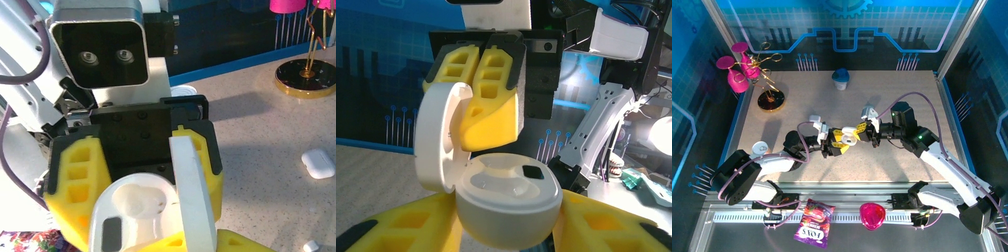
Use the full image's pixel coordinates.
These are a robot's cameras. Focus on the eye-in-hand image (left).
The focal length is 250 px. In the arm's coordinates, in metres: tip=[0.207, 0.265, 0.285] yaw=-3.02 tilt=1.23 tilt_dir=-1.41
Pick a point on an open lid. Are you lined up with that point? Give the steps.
Open lid: at (191, 200)
Going straight down, the gripper lands at: (205, 244)
Offset right in the image ≈ -0.002 m
Offset up in the image ≈ 0.004 m
Image right, in the arm's axes = (cos(yaw), sin(yaw)) = (cos(-3.02), sin(-3.02)) = (-0.993, -0.121)
Image up, in the arm's axes = (-sin(yaw), cos(yaw)) = (0.121, -0.993)
Move = offset right * image right + offset up * image up = -0.002 * (-0.993, -0.121) + 0.004 * (0.121, -0.993) = (0.002, -0.004) m
Goal = tip + move = (0.207, 0.265) + (0.002, -0.004) = (0.209, 0.261) m
Length of the move = sqrt(0.002^2 + (-0.004)^2) = 0.004 m
Lined up (within 0.02 m)? 0.004 < 0.02, so yes
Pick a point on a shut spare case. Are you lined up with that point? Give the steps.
Shut spare case: at (318, 163)
Going straight down, the gripper lands at: (205, 244)
Offset right in the image ≈ 0.171 m
Offset up in the image ≈ 0.241 m
Image right, in the arm's axes = (cos(yaw), sin(yaw)) = (cos(-3.02), sin(-3.02)) = (-0.993, -0.121)
Image up, in the arm's axes = (-sin(yaw), cos(yaw)) = (0.121, -0.993)
Move = offset right * image right + offset up * image up = 0.171 * (-0.993, -0.121) + 0.241 * (0.121, -0.993) = (-0.141, -0.260) m
Goal = tip + move = (0.207, 0.265) + (-0.141, -0.260) = (0.066, 0.005) m
Length of the move = sqrt((-0.141)^2 + (-0.260)^2) = 0.296 m
Lined up (within 0.02 m)? 0.296 >= 0.02, so no
